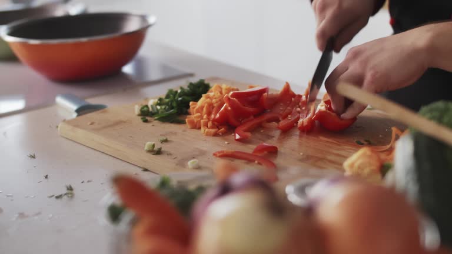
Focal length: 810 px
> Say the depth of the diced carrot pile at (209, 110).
4.1 ft.
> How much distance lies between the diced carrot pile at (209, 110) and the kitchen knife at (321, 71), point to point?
0.6 ft.
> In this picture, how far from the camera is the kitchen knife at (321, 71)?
3.9 ft.
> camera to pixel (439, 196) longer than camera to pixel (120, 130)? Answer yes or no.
No.
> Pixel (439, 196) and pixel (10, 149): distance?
2.4 ft.
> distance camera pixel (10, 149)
4.0 ft.
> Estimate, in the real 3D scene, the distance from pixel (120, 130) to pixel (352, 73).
1.2 ft.
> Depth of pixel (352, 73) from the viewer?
3.7 ft.
